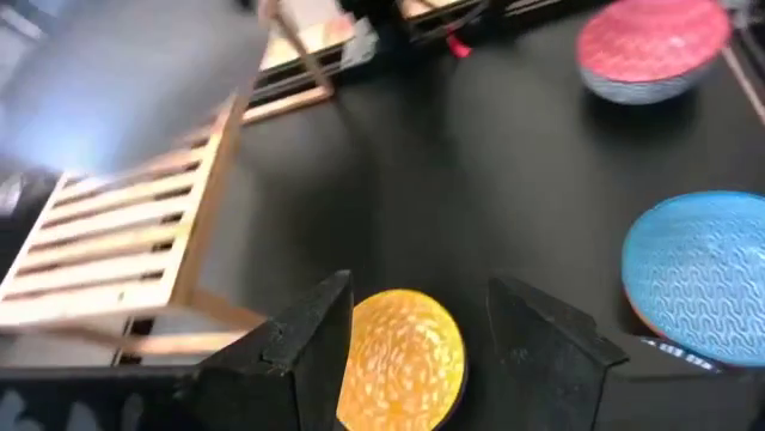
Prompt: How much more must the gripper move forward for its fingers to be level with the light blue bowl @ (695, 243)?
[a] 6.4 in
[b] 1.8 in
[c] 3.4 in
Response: [a] 6.4 in

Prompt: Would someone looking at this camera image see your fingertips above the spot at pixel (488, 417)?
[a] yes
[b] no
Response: [a] yes

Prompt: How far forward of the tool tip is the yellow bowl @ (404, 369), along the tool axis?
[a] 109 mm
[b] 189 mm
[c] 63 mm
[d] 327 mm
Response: [b] 189 mm

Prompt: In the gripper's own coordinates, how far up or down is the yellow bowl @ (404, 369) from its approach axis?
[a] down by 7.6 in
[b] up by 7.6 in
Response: [a] down by 7.6 in

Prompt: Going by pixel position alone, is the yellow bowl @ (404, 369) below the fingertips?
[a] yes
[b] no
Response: [a] yes

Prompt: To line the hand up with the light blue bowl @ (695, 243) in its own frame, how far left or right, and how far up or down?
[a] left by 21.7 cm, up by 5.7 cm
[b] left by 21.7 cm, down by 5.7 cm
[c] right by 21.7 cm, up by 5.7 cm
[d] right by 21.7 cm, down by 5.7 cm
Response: [d] right by 21.7 cm, down by 5.7 cm

